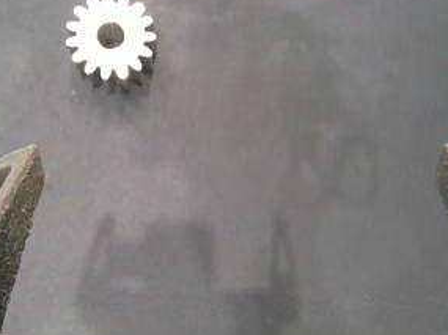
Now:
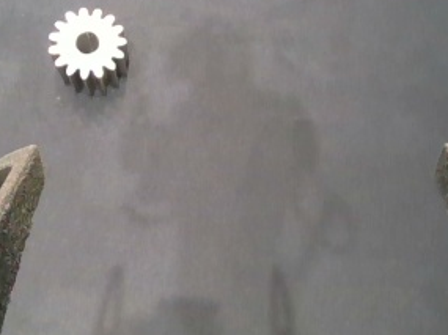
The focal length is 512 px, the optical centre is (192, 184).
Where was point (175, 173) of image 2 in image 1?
[200, 188]
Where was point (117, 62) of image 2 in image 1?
[143, 61]
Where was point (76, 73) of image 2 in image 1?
[96, 71]
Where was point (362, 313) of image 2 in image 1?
out of view
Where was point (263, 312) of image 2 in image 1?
out of view
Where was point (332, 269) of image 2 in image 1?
[362, 304]
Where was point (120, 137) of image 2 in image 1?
[141, 142]
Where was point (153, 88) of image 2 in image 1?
[181, 88]
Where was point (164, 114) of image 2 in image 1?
[192, 118]
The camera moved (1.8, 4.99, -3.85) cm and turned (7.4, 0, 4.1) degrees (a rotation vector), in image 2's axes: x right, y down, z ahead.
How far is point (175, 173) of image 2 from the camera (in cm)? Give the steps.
In image 1: (200, 188)
Lens distortion: small
With the camera's turn undone = (200, 188) rotated by (-7.4, 0, -4.1) degrees = (203, 254)
Disparity in y = 254 - 173 = 81 px
Pixels from centre = 254 - 184 = 70 px
Depth = (focal length * move down - pixels from centre * move ahead) / disparity = (512 * 4.99 - 70 * (-3.85)) / 81 = (2554.88 - (-269.5)) / 81 = 2824.38 / 81 = 34.9 cm
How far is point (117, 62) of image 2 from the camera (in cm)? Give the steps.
In image 1: (143, 61)
Lens distortion: small
With the camera's turn undone = (143, 61) rotated by (-7.4, 0, -4.1) degrees = (138, 133)
Disparity in y = 133 - 62 = 71 px
Pixels from centre = 133 - 184 = -51 px
Depth = (focal length * move down - pixels from centre * move ahead) / disparity = (512 * 4.99 - (-51) * (-3.85)) / 71 = (2554.88 - 196.35) / 71 = 2358.53 / 71 = 33.2 cm
